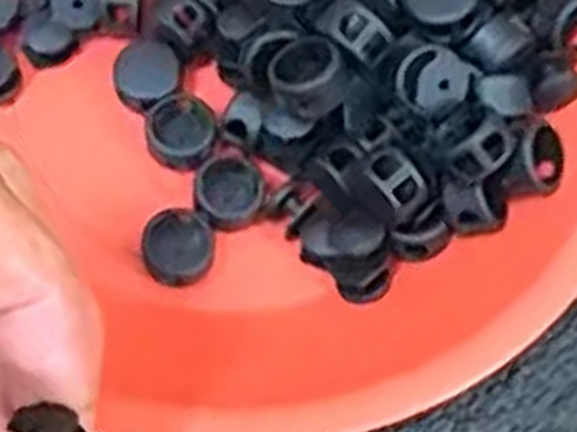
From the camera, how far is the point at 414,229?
264 mm

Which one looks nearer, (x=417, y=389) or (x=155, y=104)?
(x=417, y=389)

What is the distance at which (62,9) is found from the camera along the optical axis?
11.09 inches

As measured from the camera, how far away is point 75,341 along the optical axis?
0.180 meters

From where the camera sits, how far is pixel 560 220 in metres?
0.259

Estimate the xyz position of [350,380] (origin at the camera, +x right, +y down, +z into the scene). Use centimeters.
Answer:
(1.3, 3.5, 24.3)

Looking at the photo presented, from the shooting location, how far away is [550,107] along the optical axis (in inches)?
10.77

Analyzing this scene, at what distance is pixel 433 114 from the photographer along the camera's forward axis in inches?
10.18

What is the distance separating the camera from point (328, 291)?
0.884 ft

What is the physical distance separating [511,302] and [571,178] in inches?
1.42

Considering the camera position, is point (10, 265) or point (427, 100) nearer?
point (10, 265)

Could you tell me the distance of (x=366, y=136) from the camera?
10.39 inches

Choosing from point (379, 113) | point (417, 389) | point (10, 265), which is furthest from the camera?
point (379, 113)

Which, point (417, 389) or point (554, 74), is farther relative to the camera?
point (554, 74)

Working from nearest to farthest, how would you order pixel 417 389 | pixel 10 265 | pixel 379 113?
pixel 10 265
pixel 417 389
pixel 379 113

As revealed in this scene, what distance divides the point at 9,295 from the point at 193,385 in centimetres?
7.2

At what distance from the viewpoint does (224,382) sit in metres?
0.242

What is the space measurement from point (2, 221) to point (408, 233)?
0.119 metres

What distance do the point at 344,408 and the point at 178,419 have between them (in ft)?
0.114

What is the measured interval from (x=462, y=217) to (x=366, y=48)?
45mm

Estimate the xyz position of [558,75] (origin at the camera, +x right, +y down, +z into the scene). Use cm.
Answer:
(6.4, -3.3, 26.9)

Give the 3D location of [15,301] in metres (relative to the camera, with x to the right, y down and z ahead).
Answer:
(-0.042, 0.013, 0.174)
